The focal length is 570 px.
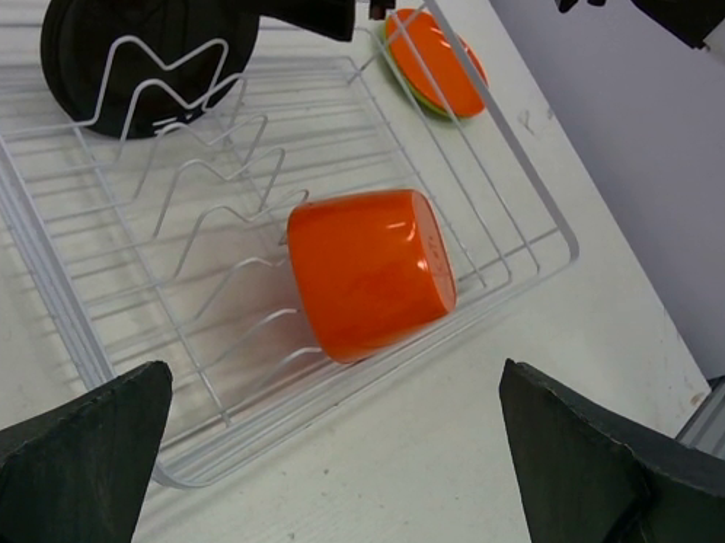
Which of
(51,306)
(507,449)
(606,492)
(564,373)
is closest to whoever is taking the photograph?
(606,492)

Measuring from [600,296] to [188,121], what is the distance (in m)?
0.534

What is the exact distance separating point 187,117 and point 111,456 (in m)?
0.366

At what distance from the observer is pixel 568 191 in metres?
0.782

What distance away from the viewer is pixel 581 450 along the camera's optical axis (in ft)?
0.300

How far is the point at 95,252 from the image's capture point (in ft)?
1.207

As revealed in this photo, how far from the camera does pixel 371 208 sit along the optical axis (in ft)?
1.138

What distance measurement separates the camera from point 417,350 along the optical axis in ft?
1.627

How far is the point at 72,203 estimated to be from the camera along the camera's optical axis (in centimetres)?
37.4

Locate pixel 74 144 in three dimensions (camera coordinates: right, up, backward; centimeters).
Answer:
(-19.8, 8.7, -39.4)

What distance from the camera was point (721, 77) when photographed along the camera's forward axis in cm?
73.8

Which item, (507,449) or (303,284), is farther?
(507,449)

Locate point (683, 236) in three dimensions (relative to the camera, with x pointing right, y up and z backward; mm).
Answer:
(459, 50, -811)

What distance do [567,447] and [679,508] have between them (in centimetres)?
3.5

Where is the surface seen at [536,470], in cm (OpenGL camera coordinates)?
(3.6, -4.1, -11.5)

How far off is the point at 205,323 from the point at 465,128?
0.434 meters

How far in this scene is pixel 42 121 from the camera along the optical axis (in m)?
0.388

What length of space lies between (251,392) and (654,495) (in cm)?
34.3

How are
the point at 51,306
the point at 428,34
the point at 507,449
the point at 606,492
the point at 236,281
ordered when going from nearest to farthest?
the point at 606,492 < the point at 51,306 < the point at 236,281 < the point at 507,449 < the point at 428,34

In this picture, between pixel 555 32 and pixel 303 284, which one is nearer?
pixel 303 284

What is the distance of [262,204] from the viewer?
0.462 meters

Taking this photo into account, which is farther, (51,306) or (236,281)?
(236,281)

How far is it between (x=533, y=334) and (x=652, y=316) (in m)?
0.277
